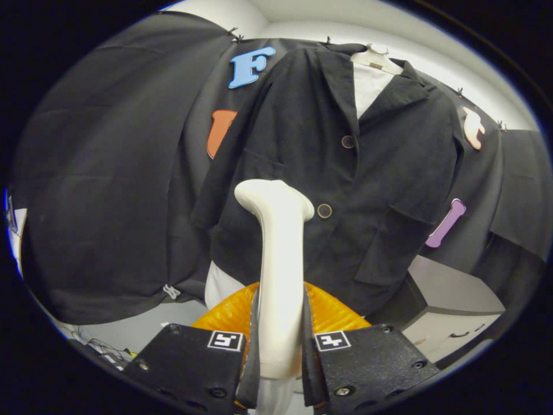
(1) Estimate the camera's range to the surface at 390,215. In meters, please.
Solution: Around 0.250 m.
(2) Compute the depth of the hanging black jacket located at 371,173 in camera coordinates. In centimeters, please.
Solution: I'd estimate 25.6 cm.
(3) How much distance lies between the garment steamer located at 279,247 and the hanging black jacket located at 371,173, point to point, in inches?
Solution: 8.4 in or so.
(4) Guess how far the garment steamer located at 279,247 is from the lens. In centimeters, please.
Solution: That's 12.8 cm.
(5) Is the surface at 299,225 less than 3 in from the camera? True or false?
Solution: false
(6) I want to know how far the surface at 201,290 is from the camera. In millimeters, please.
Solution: The depth is 1175 mm.
